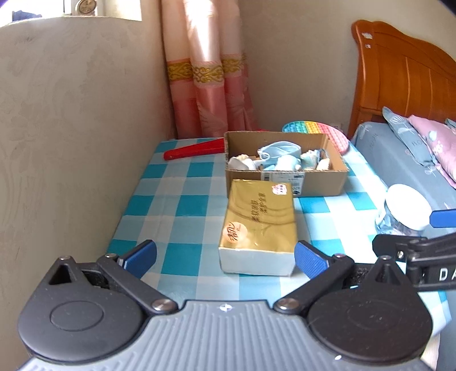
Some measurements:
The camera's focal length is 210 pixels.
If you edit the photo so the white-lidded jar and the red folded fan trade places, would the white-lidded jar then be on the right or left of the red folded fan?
Left.
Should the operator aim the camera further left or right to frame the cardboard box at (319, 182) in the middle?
Right.
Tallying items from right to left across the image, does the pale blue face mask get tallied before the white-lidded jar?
No.
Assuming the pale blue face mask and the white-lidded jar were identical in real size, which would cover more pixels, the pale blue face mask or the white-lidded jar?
The white-lidded jar.
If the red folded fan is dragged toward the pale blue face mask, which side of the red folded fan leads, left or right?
Right.
